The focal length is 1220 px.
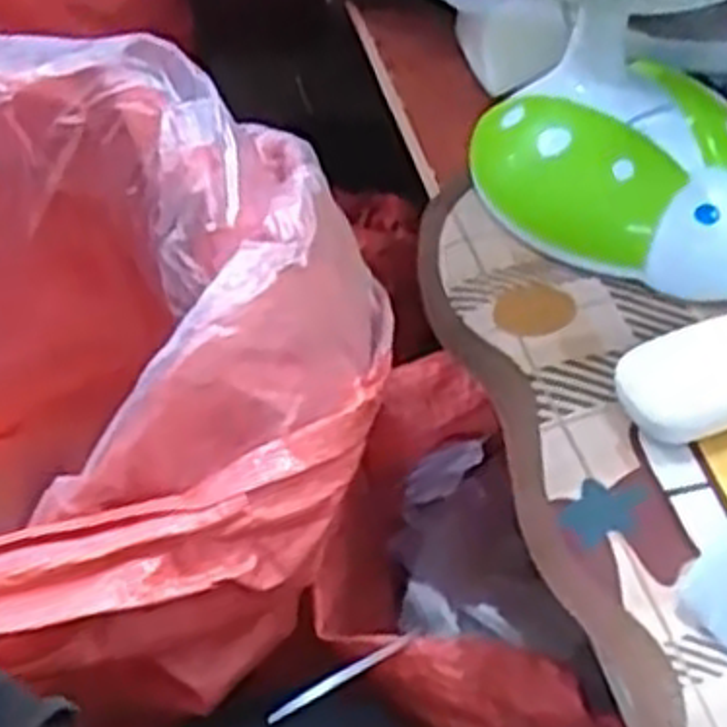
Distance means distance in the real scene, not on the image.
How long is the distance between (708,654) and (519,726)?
0.135 metres

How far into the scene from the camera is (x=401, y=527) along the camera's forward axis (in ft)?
2.527

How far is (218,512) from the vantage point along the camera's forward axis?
53.5cm

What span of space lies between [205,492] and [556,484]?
6.49 inches

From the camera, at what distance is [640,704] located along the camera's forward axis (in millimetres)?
495

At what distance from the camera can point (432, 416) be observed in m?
0.719

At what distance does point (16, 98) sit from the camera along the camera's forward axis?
1.938 feet

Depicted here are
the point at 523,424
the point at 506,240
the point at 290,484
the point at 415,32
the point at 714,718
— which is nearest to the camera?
the point at 714,718

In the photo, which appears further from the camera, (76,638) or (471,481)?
(471,481)

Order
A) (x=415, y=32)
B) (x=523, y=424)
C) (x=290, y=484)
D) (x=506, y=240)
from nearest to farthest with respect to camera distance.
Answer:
(x=290, y=484), (x=523, y=424), (x=506, y=240), (x=415, y=32)

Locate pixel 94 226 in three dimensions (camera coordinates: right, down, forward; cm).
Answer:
(-13.7, -7.0, 63.1)

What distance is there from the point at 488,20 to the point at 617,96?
10.2 cm

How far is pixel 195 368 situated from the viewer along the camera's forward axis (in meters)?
0.534

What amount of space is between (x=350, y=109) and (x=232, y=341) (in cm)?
106.4

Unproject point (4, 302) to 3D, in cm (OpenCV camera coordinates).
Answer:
(-18.9, -3.2, 65.3)

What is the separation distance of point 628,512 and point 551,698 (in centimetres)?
11.1

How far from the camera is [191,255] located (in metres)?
0.566

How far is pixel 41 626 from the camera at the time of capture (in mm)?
500

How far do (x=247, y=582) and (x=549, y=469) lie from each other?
6.00 inches

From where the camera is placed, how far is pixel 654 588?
530 millimetres

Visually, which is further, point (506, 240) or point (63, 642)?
point (506, 240)

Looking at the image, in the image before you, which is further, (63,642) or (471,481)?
(471,481)

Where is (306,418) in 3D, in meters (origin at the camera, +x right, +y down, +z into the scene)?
(-0.026, 0.026, 0.564)
